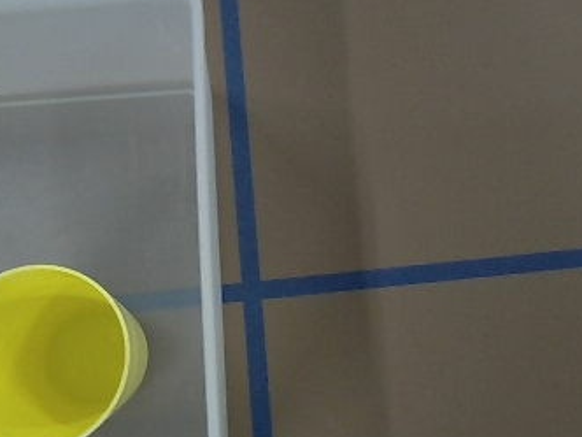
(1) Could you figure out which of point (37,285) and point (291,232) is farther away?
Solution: point (291,232)
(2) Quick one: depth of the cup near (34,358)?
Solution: roughly 40.0 cm
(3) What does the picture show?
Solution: A yellow cup sits in a clear plastic bin on a brown surface marked with crossing blue tape.
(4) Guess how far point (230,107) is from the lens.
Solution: roughly 43.3 cm
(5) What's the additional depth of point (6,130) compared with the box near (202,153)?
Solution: roughly 10.5 cm
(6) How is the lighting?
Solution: The lighting is rather dim, with soft shadows.
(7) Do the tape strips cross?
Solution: Yes, two strips of tape cross each other.
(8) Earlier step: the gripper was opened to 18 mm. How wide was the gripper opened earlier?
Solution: The gripper was opened to 18 mm.
